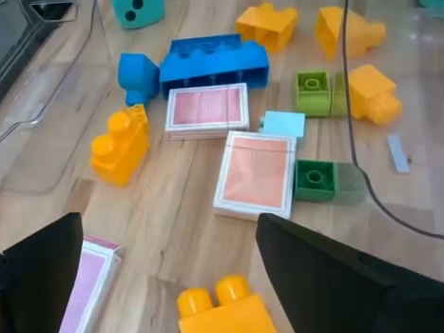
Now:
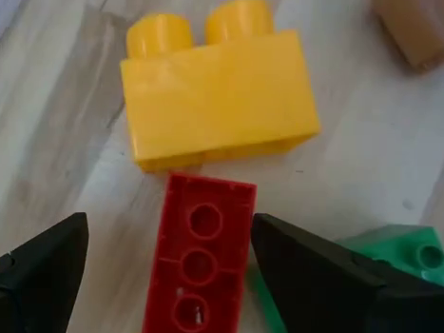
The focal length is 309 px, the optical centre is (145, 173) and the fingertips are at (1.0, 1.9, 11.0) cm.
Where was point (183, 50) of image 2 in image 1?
[206, 311]
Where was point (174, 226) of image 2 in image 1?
out of view
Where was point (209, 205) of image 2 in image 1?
out of view
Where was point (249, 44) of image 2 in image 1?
[236, 305]
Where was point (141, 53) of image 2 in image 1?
[185, 314]
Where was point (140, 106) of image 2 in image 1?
out of view
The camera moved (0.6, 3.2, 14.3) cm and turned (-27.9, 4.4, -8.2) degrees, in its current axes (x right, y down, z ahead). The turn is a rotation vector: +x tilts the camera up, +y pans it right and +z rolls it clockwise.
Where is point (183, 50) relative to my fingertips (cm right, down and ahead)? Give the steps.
In image 1: (206, 311)
Lens distortion: small
Corrected for the turn = (206, 311) rotated by (27.9, -4.4, 8.2) degrees = (169, 157)
Shift in y = 157 − 50 = 107 px
Pixels from centre = 157 − 173 = -16 px
Depth = (focal length × move down − pixels from centre × move ahead) / shift = (309 × 3.2 − (-16) × 14.3) / 107 = (988.8 − (-228.8)) / 107 = 1217.6 / 107 = 11.4 cm
Right of the camera = (x − centre x) × depth / focal length = (183 − 145) × 11.4 / 309 = 1.4 cm
Down from the camera = (y − centre y) × depth / focal length = (50 − 173) × 11.4 / 309 = -4.5 cm
Offset = (right, down, depth) − fingertips = (1.4, -4.5, 11.4) − (1.0, 1.9, 11.0) = (0.4, -6.4, 0.4) cm
Is that point where the fingertips would close? no
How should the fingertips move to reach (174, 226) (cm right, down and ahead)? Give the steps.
In image 1: out of view, so can't triangulate
Depth ≈ 11.2 cm
Right of the camera = (x − centre x) × depth / focal length = (174 − 145) × 11.2 / 309 = 1.1 cm
Down from the camera = (y − centre y) × depth / focal length = (226 − 173) × 11.2 / 309 = 1.9 cm
Offset = (right, down, depth) − fingertips = (1.1, 1.9, 11.2) − (1.0, 1.9, 11.0) = (0.1, 0.0, 0.2) cm
Is that point where the fingertips would close? yes
